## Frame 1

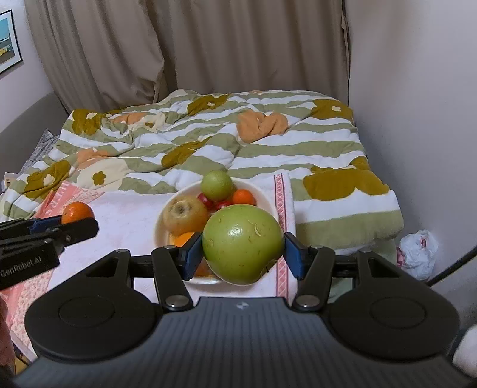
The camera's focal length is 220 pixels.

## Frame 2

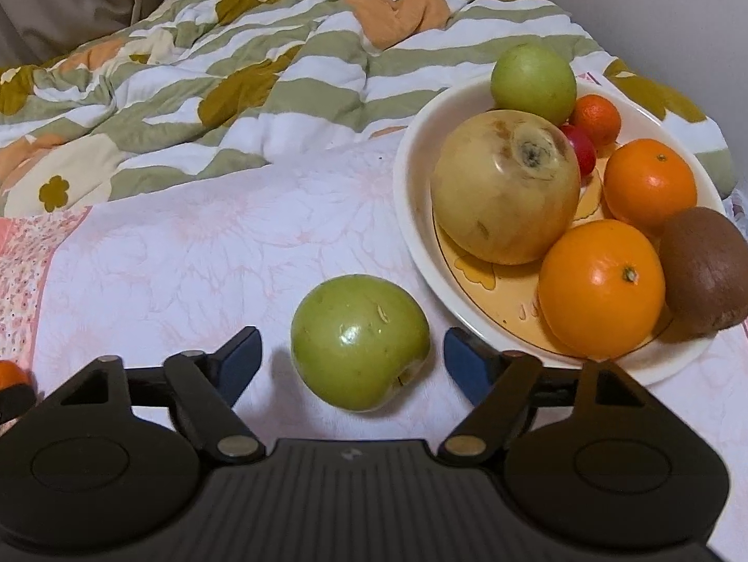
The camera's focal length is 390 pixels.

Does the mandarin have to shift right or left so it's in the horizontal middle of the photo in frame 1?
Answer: right
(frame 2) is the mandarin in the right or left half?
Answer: right
